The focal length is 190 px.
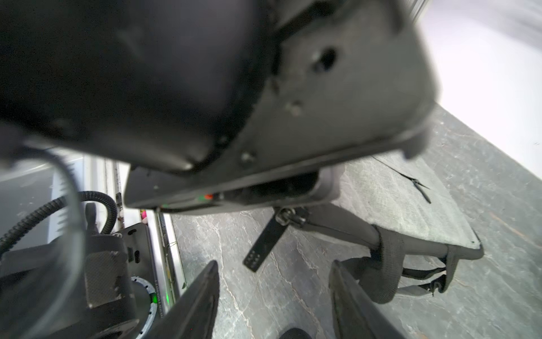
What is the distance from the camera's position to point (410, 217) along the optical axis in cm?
16.9

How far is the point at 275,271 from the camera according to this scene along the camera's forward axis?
265mm

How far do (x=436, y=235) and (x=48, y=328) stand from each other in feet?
0.958

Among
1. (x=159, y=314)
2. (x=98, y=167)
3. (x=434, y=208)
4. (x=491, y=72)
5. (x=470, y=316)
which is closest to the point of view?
(x=434, y=208)

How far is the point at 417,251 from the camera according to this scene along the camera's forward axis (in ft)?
0.515

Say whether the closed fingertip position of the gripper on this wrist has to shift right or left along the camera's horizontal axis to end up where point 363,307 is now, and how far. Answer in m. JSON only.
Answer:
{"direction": "right", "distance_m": 0.031}

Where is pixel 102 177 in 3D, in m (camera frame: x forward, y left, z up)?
(0.318, 0.282, -0.017)

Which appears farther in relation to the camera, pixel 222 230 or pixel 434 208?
pixel 222 230

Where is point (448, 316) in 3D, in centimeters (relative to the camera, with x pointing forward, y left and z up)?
(25.3, -23.9, -18.7)

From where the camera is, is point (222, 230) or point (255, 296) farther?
point (222, 230)

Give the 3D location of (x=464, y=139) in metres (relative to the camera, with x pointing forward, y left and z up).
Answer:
(0.458, -0.470, 0.063)

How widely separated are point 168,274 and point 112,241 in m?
0.124

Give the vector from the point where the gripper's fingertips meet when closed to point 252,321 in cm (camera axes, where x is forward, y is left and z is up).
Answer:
(13.8, 2.3, -12.7)

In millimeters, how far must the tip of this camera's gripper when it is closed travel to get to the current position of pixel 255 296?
187

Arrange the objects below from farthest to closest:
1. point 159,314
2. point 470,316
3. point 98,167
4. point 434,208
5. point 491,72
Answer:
point 491,72
point 98,167
point 470,316
point 159,314
point 434,208

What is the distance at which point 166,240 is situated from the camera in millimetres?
278

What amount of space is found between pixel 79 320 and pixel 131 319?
0.098 feet

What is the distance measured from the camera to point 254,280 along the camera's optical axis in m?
0.257

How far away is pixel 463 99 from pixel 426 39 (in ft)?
0.613

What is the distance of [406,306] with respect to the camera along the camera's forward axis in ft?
0.837

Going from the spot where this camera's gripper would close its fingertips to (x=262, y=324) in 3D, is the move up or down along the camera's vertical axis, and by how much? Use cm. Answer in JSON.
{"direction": "down", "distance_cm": 12.9}

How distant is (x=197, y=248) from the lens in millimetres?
273

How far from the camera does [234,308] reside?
0.239 m

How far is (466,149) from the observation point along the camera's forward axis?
17.27 inches

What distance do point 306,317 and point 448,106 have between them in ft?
2.093

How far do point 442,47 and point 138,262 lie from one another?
81.6 centimetres

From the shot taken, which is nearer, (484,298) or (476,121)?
(484,298)
